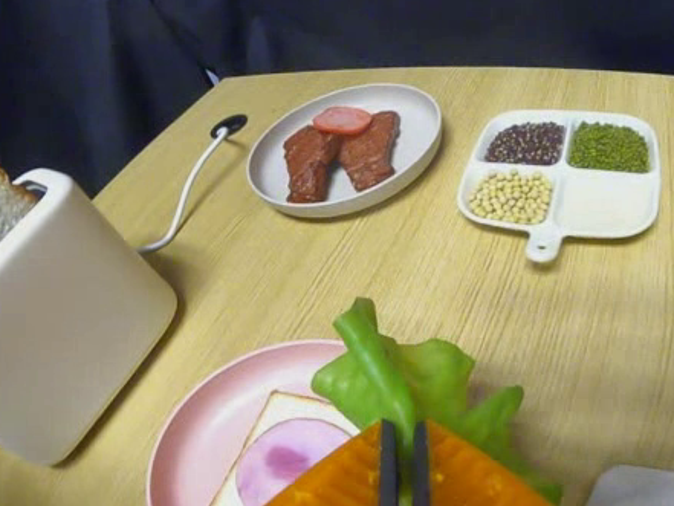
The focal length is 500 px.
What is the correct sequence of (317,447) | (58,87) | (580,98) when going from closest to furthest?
1. (317,447)
2. (580,98)
3. (58,87)

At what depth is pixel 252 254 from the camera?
0.460m

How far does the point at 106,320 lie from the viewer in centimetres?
35.5

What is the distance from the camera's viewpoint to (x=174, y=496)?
0.278m

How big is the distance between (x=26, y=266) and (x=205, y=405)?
160mm

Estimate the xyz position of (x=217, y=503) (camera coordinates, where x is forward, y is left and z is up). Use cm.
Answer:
(26.6, 7.8, -17.5)

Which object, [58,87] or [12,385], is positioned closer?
[12,385]

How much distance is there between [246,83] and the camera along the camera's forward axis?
0.787m

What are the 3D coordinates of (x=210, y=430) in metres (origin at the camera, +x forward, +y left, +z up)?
(0.313, 0.088, -0.137)

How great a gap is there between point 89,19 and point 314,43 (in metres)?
0.523

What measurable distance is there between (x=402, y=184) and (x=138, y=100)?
850 millimetres

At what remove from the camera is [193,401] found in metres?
0.316

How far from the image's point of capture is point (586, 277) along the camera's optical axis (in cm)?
31.5

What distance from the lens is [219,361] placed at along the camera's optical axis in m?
0.382

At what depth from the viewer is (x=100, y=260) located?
1.124 ft

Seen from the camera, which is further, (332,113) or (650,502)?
(332,113)

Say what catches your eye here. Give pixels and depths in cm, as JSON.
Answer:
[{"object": "leafy greens", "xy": [408, 384], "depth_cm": 16.1}, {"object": "cream toaster", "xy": [34, 338], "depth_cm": 30.4}, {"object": "pink plate", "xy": [191, 448], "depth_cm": 30.5}]

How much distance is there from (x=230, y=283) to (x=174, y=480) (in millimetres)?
208
